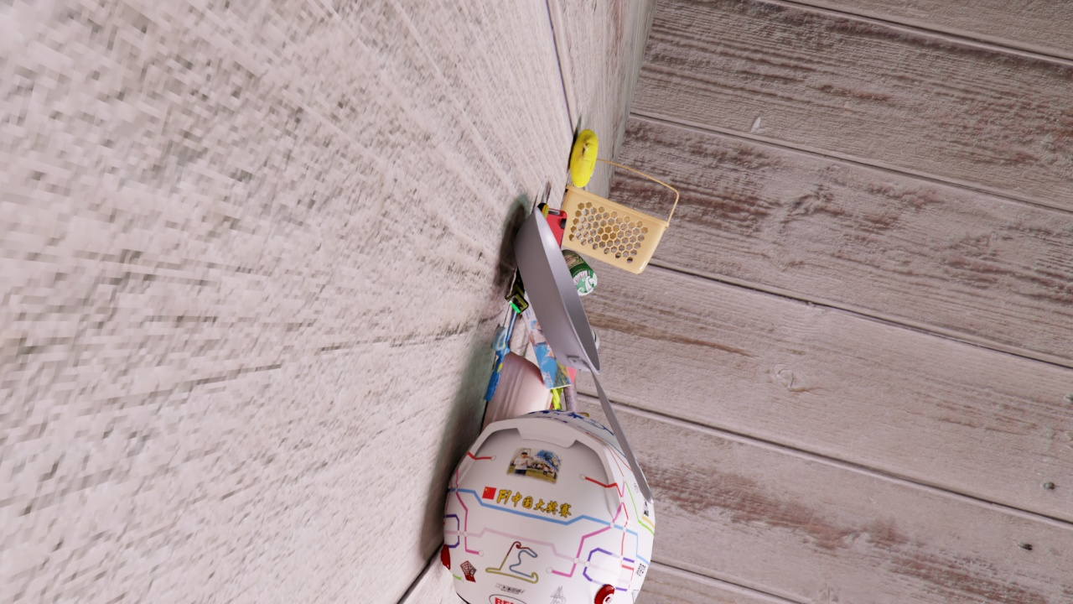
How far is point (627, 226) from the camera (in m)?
1.276
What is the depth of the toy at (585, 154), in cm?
125.3
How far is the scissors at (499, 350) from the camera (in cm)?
95.6
